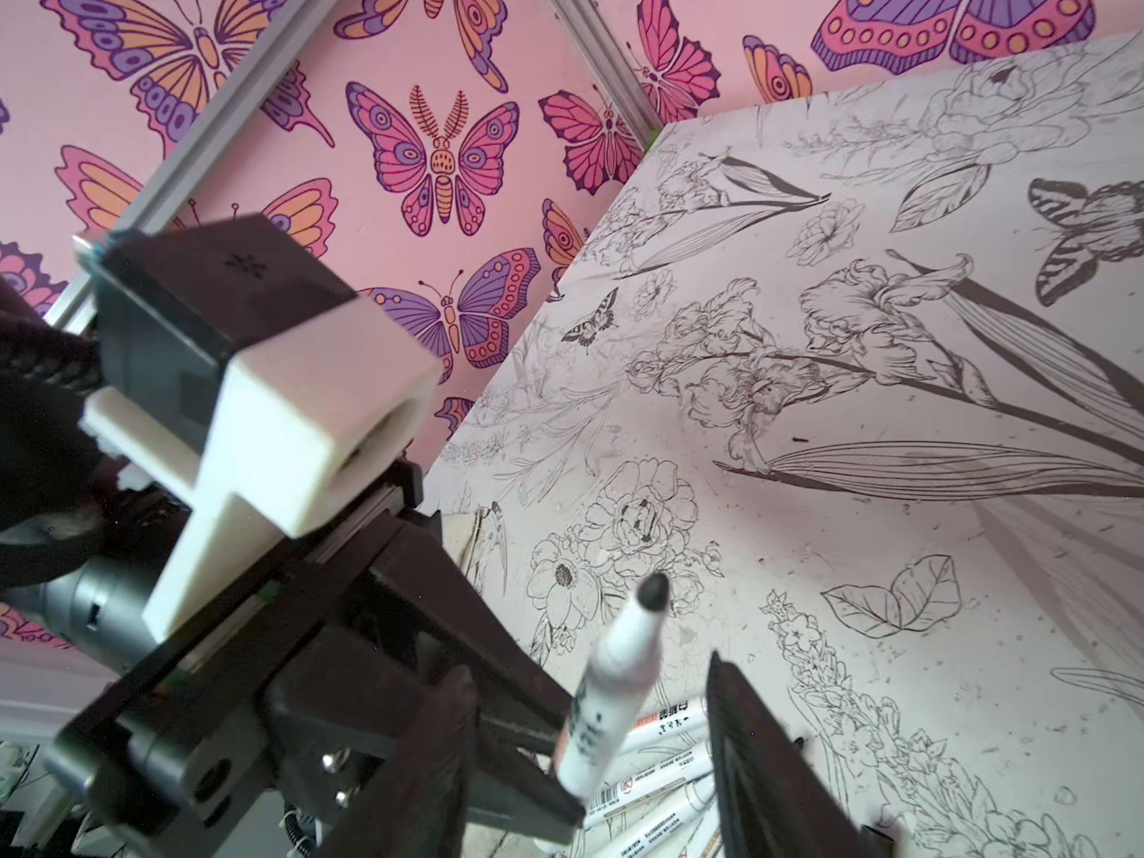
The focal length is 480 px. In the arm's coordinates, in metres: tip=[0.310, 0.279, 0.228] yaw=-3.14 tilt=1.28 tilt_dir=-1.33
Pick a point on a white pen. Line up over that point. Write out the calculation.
White pen: at (594, 755)
Where the gripper would land: (600, 698)
Error right in the image ≈ -0.014 m
Error up in the image ≈ -0.006 m
Image right, in the arm's axes = (cos(yaw), sin(yaw)) = (cos(-3.14), sin(-3.14)) = (-1.000, -0.002)
Image up, in the arm's axes = (-sin(yaw), cos(yaw)) = (0.002, -1.000)
Move = error right * image right + error up * image up = -0.014 * (-1.000, -0.002) + (-0.006) * (0.002, -1.000) = (0.014, 0.006) m
Target = tip + move = (0.310, 0.279) + (0.014, 0.006) = (0.324, 0.285) m
Length of the move = sqrt(0.014^2 + 0.006^2) = 0.015 m
Already lined up (within 0.02 m)? 0.015 < 0.02, so yes
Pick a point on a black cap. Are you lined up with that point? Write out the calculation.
Black cap: at (651, 594)
Where the gripper would land: (600, 698)
Error right in the image ≈ 0.021 m
Error up in the image ≈ 0.010 m
Image right, in the arm's axes = (cos(yaw), sin(yaw)) = (cos(-3.14), sin(-3.14)) = (-1.000, -0.002)
Image up, in the arm's axes = (-sin(yaw), cos(yaw)) = (0.002, -1.000)
Move = error right * image right + error up * image up = 0.021 * (-1.000, -0.002) + 0.010 * (0.002, -1.000) = (-0.021, -0.010) m
Target = tip + move = (0.310, 0.279) + (-0.021, -0.010) = (0.289, 0.269) m
Length of the move = sqrt((-0.021)^2 + (-0.010)^2) = 0.023 m
Lined up (within 0.02 m)? 0.023 >= 0.02, so no
